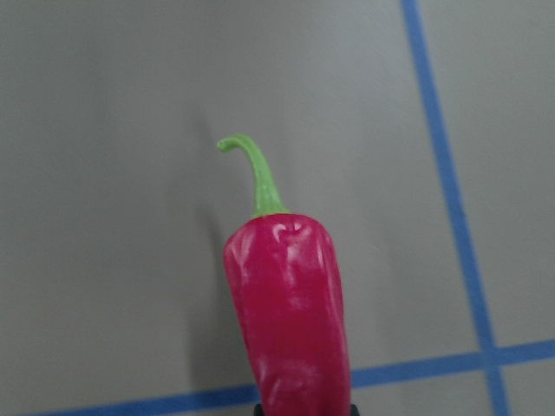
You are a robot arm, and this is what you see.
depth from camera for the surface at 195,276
22.5 cm.
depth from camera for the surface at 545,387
22.0 cm.
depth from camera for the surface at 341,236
22.7 cm.
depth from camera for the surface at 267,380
14.0 cm.
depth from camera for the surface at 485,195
23.0 cm.
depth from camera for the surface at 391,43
23.9 cm.
